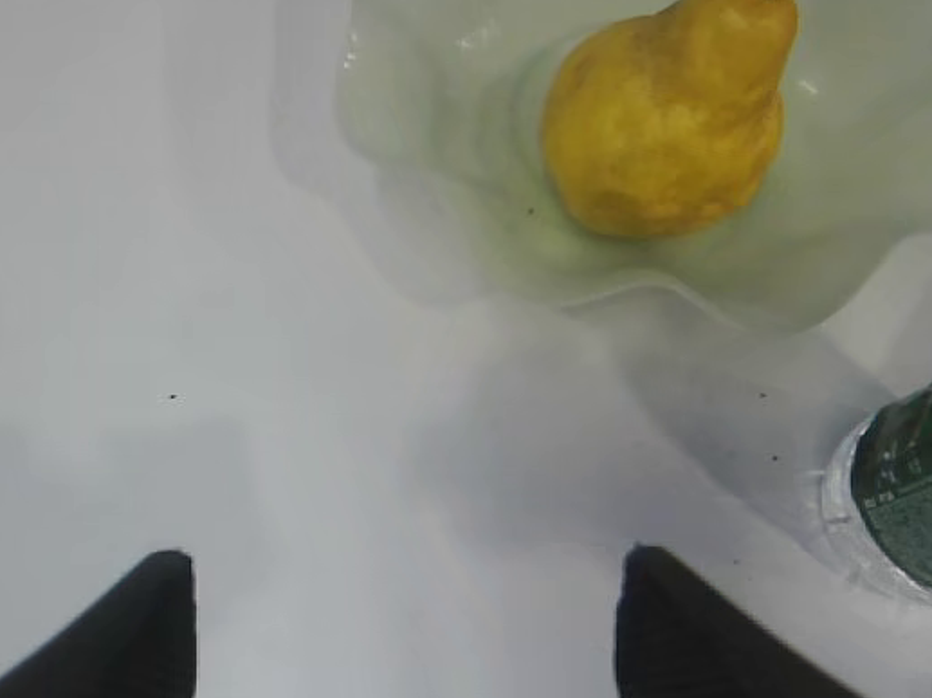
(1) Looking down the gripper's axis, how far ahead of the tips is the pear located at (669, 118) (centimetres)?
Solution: 17.1 centimetres
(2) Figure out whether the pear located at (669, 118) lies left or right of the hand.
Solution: right
